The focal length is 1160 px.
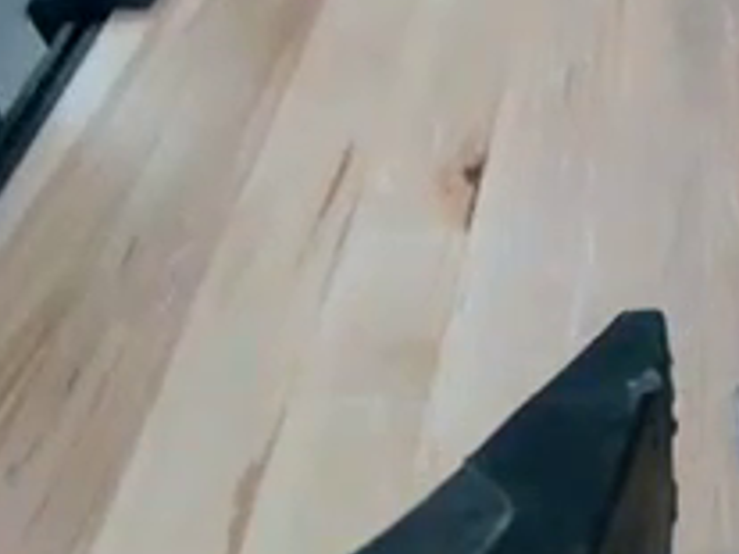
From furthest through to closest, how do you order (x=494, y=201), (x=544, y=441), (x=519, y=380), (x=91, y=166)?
(x=91, y=166) > (x=494, y=201) > (x=519, y=380) > (x=544, y=441)

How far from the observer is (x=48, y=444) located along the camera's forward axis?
0.391 m

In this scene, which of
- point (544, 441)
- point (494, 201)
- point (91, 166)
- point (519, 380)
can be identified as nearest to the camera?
point (544, 441)

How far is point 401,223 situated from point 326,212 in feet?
0.096

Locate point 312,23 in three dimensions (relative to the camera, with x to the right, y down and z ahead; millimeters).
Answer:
(-22, -106, 496)

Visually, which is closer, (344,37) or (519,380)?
(519,380)

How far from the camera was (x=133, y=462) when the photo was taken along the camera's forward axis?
377 mm

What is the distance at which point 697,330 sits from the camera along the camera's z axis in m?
0.346

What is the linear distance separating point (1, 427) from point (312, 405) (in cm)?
10.0

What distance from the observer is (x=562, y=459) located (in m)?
0.074

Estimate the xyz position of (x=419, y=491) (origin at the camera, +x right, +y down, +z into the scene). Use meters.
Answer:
(0.016, 0.061, 0.341)

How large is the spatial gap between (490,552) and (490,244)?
0.331 meters

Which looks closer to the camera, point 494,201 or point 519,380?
point 519,380

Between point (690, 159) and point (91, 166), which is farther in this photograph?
point (91, 166)

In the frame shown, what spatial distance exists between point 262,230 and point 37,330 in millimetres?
78

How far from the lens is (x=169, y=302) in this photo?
416 millimetres

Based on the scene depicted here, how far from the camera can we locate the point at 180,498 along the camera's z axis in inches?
14.33

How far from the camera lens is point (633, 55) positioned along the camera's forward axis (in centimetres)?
43.2

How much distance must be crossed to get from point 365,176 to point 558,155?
0.231ft

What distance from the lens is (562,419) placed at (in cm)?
8.0

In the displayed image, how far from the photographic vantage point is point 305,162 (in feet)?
1.451

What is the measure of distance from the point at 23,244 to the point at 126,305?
0.188ft

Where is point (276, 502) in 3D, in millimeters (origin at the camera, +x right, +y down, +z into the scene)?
(-24, 64, 354)
